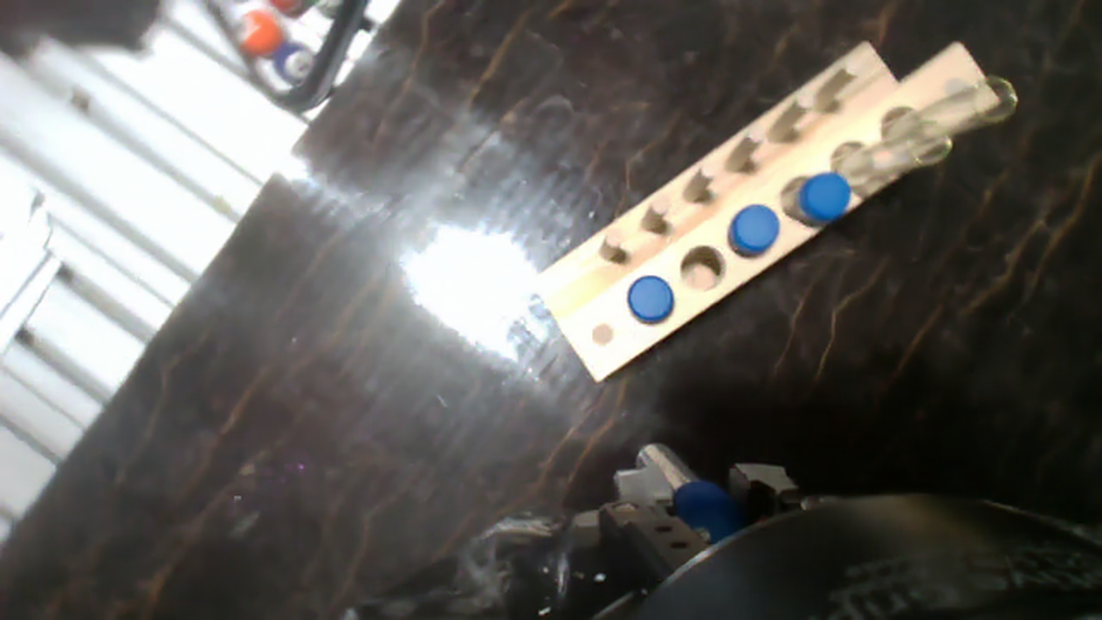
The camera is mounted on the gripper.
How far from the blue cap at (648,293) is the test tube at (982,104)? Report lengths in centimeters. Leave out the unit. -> 14.7
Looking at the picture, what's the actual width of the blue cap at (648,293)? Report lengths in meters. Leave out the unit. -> 0.019
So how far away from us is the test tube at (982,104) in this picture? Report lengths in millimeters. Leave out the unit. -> 291
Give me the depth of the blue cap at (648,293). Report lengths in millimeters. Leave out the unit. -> 347
